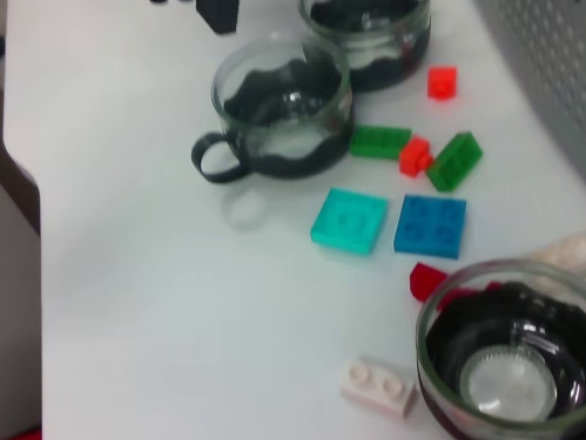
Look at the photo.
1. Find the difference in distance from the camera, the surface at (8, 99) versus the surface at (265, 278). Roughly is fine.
13 cm
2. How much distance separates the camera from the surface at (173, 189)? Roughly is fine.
42 cm
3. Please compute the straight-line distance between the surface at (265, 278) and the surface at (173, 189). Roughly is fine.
9 cm
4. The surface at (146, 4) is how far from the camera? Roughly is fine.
54 cm
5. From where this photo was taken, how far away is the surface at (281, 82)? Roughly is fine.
42 cm
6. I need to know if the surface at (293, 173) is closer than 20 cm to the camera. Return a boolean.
False
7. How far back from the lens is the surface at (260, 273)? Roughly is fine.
37 cm
